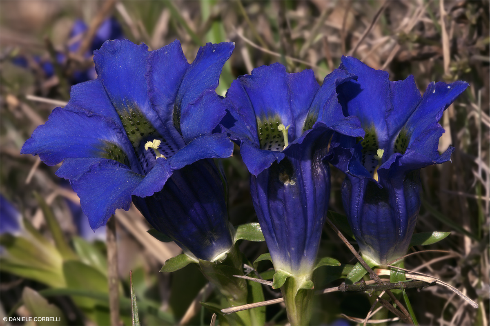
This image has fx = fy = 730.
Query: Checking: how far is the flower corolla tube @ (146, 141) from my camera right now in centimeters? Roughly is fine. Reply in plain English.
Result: I'd say 17 cm.
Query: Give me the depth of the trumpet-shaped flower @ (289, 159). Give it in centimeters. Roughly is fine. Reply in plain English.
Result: That's 16 cm.
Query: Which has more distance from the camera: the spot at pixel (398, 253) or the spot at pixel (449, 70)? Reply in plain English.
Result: The spot at pixel (449, 70).
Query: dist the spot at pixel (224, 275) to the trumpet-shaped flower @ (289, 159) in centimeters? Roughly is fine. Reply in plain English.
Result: 3 cm
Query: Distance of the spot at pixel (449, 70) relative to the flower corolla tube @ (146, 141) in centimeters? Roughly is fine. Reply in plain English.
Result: 10 cm or so.
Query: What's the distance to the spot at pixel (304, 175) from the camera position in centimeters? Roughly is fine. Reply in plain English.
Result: Around 16 cm.
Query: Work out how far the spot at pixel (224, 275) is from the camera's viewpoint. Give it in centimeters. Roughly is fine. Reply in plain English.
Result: The spot at pixel (224, 275) sits about 17 cm away.
